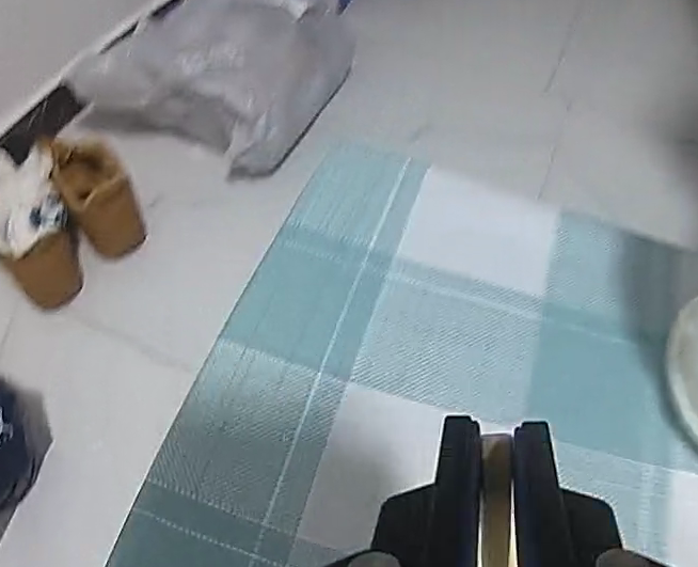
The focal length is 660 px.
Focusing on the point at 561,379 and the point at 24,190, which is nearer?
the point at 561,379

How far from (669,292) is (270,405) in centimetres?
20.7

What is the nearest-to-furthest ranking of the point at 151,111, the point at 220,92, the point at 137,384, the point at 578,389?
the point at 578,389 → the point at 137,384 → the point at 220,92 → the point at 151,111

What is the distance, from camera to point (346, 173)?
34.8 cm

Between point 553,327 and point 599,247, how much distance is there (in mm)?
63

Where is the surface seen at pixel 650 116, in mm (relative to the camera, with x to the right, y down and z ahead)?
(563, -322, 1130)

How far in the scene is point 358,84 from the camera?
111.0 cm

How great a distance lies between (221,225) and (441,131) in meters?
0.394

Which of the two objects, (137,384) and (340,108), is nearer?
(137,384)

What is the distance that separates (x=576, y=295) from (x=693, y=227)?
2.540 ft

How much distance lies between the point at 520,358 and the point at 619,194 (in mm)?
799

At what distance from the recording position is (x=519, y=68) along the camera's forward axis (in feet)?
3.889

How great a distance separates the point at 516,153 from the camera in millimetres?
1023

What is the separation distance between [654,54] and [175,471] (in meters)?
1.410

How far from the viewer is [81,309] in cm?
78.9

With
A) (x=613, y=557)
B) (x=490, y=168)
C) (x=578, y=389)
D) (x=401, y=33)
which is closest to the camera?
(x=613, y=557)

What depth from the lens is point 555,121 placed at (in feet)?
3.574

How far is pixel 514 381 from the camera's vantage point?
276 millimetres

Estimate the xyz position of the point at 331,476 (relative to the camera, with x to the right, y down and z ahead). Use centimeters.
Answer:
(-0.8, 7.3, 24.6)

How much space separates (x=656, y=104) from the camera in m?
1.162

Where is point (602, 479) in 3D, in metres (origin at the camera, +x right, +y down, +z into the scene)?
(0.102, 0.082, 0.248)

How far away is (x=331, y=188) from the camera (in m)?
0.341

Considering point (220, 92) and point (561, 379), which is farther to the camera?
point (220, 92)
